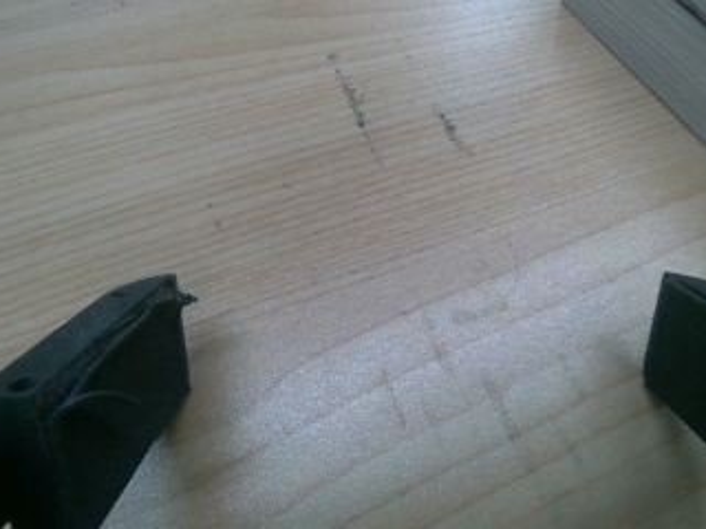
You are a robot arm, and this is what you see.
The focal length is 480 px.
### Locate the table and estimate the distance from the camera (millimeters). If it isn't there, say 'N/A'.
(336, 221), 115mm

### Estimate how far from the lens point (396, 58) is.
139mm

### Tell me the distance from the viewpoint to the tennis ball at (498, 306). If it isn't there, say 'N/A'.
N/A

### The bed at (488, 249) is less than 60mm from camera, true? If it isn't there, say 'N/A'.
N/A

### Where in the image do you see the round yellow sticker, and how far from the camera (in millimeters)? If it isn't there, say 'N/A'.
N/A

